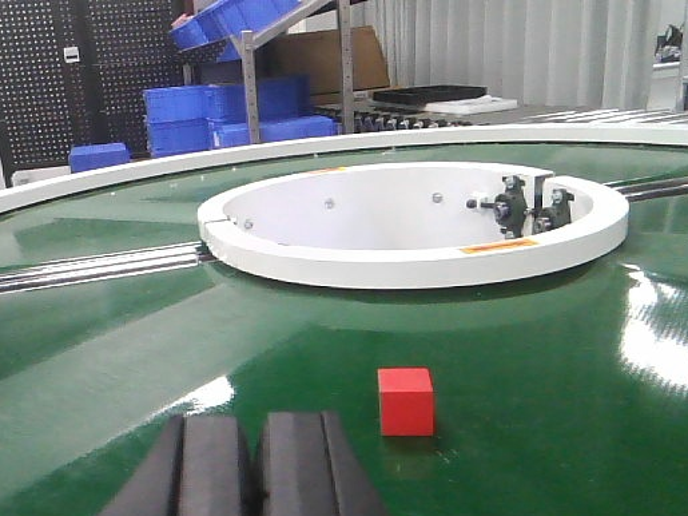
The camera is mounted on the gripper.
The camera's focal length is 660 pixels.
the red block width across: 3.5 centimeters.
